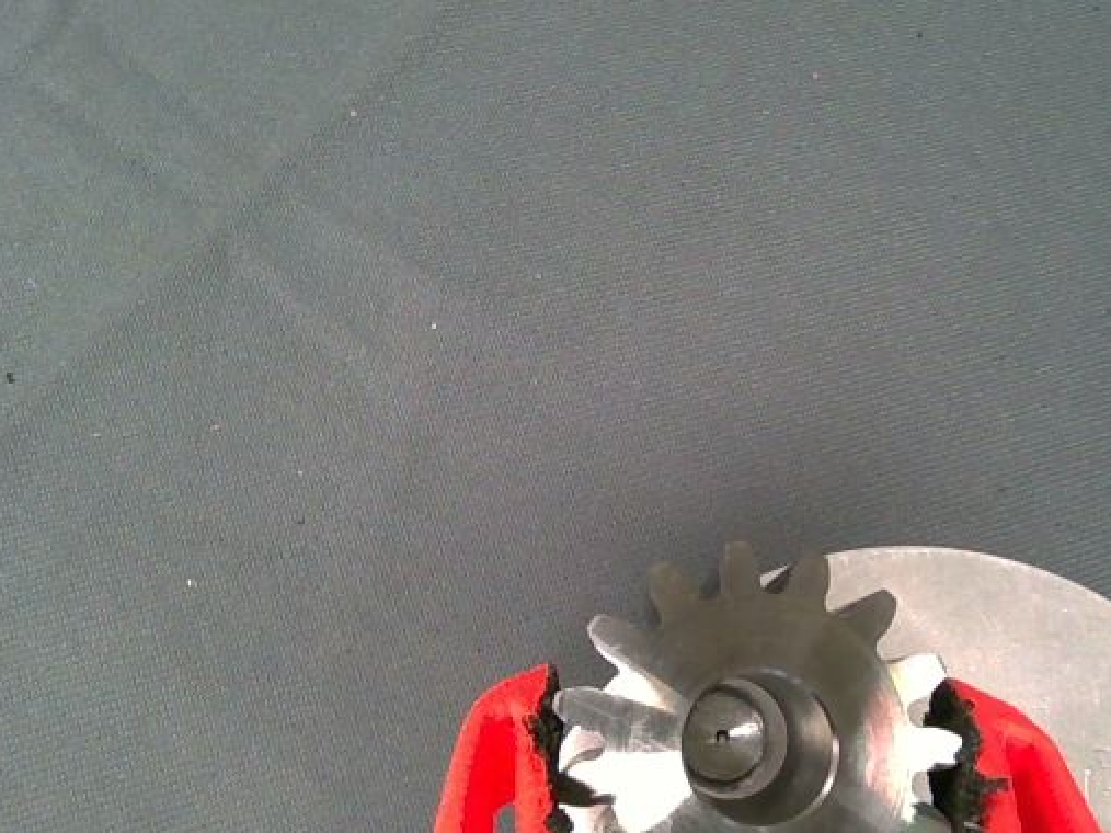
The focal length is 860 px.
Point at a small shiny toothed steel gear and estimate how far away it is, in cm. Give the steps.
Pixel: (761, 761)
Endpoints: (589, 784), (933, 729)
Apparent size = √((933 - 589)² + (784 - 729)²) = 348 px
Real size ≈ 3.5 cm
Distance from the camera = focal length × real size / apparent size = 860 × 3.5 / 348 = 8.6 cm
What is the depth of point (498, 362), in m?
0.148
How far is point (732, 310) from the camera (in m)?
0.154
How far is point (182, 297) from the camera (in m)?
0.145
